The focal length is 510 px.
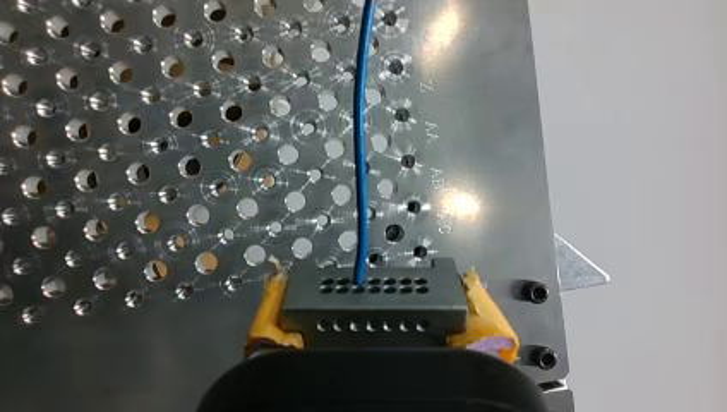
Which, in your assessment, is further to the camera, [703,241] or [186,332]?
[703,241]

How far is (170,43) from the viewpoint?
0.680 feet

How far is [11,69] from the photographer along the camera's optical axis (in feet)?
0.659

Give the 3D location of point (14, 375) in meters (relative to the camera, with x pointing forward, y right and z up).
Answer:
(0.207, -0.141, -0.062)

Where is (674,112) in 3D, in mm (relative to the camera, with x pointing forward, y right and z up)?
(262, 156, 55)

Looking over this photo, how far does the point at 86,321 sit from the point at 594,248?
23.2 cm

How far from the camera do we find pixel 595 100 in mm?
253

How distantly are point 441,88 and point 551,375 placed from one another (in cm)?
13.7

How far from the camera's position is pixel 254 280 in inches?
8.53

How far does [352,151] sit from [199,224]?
0.070 m

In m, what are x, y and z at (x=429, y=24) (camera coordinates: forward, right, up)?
(0.220, 0.027, 0.083)

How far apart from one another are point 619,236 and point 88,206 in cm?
24.3

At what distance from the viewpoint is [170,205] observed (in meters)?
0.211

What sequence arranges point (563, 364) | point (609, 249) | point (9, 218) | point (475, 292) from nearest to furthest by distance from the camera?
1. point (475, 292)
2. point (9, 218)
3. point (563, 364)
4. point (609, 249)

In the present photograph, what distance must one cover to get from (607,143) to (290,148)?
0.156 meters

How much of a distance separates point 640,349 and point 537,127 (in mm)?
129

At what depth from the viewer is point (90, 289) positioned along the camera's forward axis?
0.209m

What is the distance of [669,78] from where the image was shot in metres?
0.261

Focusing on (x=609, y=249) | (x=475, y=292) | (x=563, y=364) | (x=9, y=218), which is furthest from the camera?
(x=609, y=249)

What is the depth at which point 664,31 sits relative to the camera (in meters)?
0.259

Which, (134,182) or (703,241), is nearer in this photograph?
(134,182)

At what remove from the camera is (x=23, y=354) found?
0.680 ft

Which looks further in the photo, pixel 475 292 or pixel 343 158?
pixel 343 158
